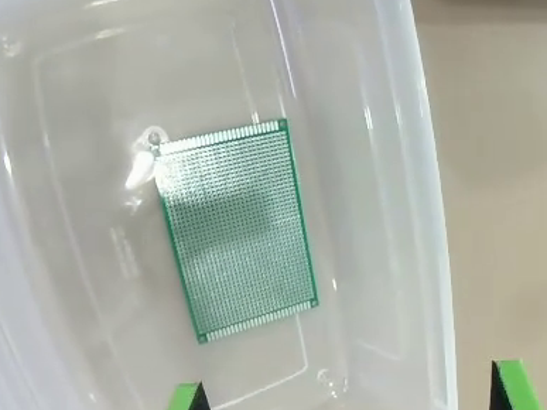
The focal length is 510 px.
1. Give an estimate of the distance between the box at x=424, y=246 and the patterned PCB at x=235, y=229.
Around 11.3 centimetres.
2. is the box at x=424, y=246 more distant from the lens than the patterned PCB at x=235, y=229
No.
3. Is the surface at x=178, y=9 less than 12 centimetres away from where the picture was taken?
No.
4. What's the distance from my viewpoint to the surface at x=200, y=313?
Around 30.1 centimetres.
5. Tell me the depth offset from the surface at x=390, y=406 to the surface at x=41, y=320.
Around -4.2 centimetres.
